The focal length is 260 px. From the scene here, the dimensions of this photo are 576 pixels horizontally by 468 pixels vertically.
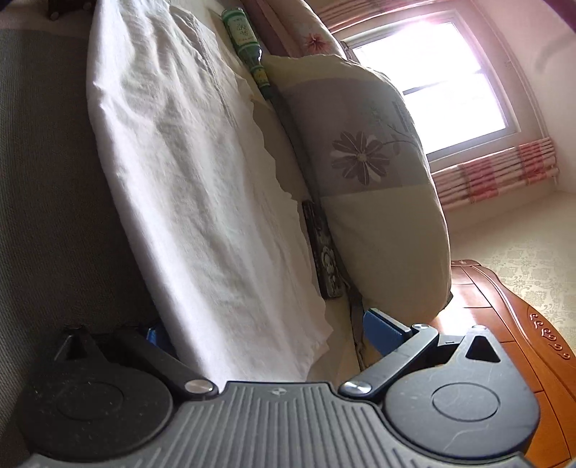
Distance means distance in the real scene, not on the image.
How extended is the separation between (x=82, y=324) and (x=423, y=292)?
20.50 inches

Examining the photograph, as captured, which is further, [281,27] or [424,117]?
[424,117]

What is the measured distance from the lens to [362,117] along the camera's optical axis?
446mm

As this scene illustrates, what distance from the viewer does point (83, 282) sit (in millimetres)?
98

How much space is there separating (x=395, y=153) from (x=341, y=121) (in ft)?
0.388

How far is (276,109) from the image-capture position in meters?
0.480

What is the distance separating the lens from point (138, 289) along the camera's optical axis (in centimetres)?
12.5

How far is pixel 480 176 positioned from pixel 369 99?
7.061ft

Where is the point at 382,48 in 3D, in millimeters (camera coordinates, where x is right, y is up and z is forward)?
(1037, 1988, 1976)

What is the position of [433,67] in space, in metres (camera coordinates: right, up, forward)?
(1.529, 1.777, 1.862)

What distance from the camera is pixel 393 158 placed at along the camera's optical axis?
1.489 ft

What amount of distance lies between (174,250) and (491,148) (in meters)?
2.827

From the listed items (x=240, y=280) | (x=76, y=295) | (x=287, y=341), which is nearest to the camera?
(x=76, y=295)

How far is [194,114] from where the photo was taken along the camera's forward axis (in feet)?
0.692

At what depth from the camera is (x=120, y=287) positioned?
11.6 cm

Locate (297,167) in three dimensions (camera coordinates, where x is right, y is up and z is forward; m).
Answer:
(0.035, 0.146, 0.475)

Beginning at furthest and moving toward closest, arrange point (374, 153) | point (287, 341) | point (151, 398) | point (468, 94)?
point (468, 94), point (374, 153), point (287, 341), point (151, 398)

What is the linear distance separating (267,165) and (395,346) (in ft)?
0.926

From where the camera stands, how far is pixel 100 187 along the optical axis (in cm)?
11.8

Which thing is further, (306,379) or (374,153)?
(374,153)

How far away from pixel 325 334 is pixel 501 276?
1486mm

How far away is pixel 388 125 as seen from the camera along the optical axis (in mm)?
459

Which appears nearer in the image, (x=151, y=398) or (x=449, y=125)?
(x=151, y=398)
